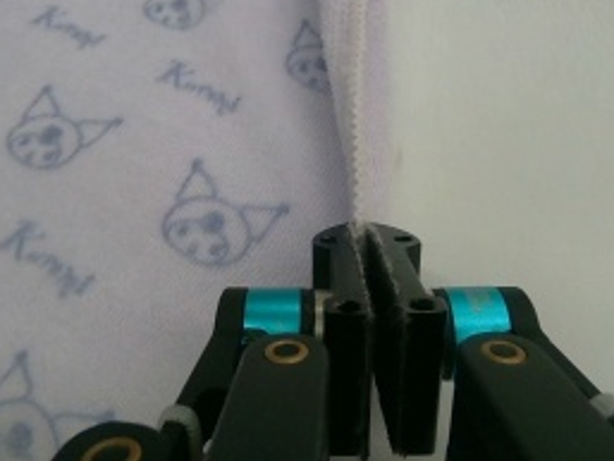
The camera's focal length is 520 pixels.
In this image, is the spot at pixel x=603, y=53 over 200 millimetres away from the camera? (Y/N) N
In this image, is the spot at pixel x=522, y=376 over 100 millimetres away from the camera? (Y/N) N
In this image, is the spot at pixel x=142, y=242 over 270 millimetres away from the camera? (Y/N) N
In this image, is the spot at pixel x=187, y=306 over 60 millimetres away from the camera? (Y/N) Y
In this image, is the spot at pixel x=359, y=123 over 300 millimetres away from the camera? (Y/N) N
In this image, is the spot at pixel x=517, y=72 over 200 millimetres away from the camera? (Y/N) N
